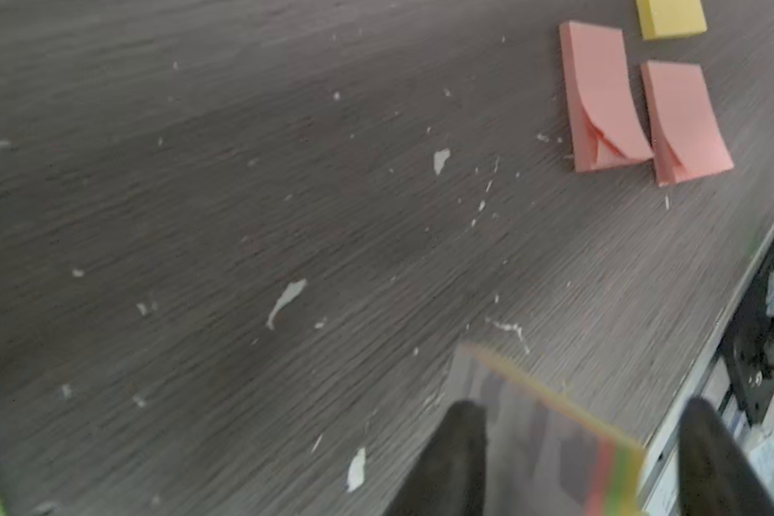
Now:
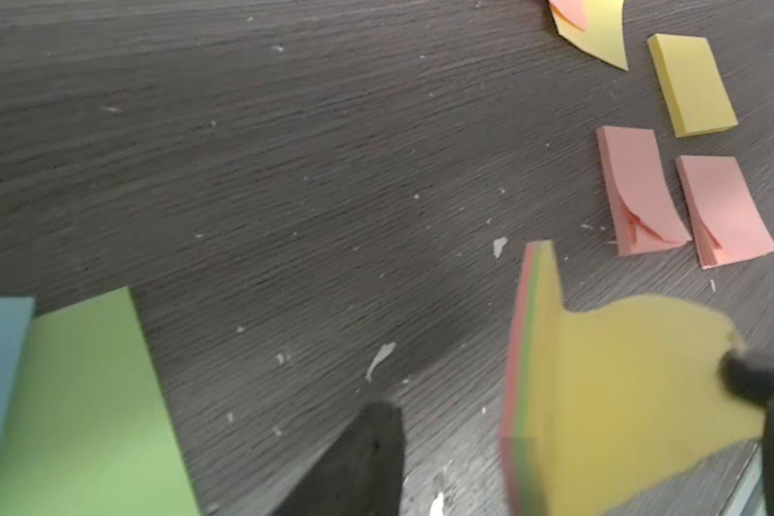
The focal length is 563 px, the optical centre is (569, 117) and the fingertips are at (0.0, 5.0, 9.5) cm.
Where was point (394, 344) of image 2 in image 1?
[304, 282]
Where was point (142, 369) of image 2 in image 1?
out of view
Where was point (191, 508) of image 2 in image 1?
out of view
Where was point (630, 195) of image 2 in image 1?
[592, 103]
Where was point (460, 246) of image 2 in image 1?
[392, 160]
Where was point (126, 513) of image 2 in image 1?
out of view
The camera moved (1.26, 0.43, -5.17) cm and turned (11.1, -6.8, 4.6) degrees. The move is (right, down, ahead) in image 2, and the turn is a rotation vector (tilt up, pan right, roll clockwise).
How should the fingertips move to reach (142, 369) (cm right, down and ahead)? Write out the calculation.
Match in image 1: out of view, so can't triangulate
Depth ≈ 16.7 cm
Right of the camera ≈ -12.7 cm
Down from the camera ≈ 7.1 cm
Offset = (right, down, depth) - fingertips = (-12.7, 7.1, 16.7) - (0.0, 5.0, 9.5) = (-12.7, 2.1, 7.2) cm
Is that point where the fingertips would close? no
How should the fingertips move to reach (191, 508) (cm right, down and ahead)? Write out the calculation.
Match in image 1: out of view, so can't triangulate
Depth ≈ 16.2 cm
Right of the camera ≈ -10.9 cm
Down from the camera ≈ 10.6 cm
Offset = (right, down, depth) - fingertips = (-10.9, 10.6, 16.2) - (0.0, 5.0, 9.5) = (-10.9, 5.6, 6.7) cm
Is that point where the fingertips would close? no
